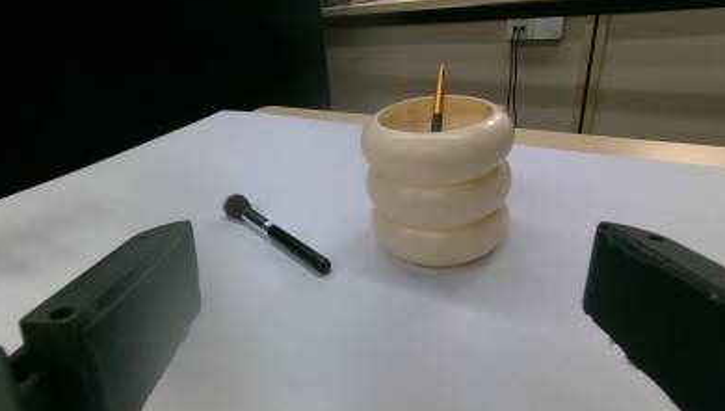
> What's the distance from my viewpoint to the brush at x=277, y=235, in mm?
329 millimetres
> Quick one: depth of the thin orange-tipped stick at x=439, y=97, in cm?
30.2 centimetres
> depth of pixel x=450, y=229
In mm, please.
270 millimetres
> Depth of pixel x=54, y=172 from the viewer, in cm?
102.4 centimetres
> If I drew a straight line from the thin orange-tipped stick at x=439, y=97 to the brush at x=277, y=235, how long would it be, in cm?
16.7 centimetres
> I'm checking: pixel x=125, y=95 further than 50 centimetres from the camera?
Yes
